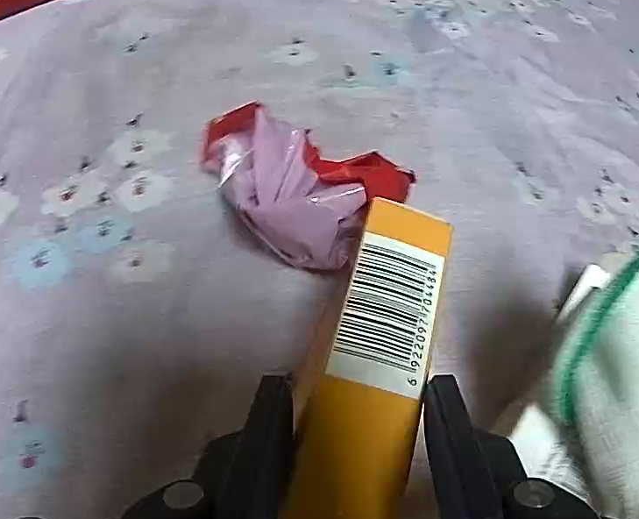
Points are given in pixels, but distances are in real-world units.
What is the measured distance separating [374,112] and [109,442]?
0.180 metres

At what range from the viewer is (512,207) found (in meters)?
0.216

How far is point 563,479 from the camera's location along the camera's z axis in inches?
4.53

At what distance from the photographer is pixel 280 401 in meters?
0.106

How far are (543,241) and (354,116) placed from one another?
0.101 metres

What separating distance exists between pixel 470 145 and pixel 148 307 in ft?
0.516

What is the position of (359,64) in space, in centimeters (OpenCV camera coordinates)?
(2.0, -10.1, 26.7)

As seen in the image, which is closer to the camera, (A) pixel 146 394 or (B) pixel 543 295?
(A) pixel 146 394

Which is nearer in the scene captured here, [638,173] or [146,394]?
[146,394]

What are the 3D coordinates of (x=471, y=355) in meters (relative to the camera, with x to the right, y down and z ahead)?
(0.050, 0.032, 0.173)

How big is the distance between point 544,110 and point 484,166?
0.228 feet

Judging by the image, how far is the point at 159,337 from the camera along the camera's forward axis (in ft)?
0.545

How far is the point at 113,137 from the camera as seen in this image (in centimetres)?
21.8

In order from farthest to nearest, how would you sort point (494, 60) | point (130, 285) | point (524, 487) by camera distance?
point (494, 60) > point (130, 285) > point (524, 487)

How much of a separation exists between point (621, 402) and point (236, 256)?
13.2cm

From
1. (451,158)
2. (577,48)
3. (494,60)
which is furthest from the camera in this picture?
(577,48)

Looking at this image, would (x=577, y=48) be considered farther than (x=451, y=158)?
Yes

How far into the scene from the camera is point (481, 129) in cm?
24.6

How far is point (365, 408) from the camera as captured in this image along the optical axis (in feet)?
0.370

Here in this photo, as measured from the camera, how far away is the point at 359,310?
126mm

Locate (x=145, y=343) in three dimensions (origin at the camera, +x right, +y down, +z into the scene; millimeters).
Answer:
(-55, 26, 164)

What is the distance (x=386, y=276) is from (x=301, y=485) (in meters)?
0.055

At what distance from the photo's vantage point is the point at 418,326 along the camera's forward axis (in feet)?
0.415
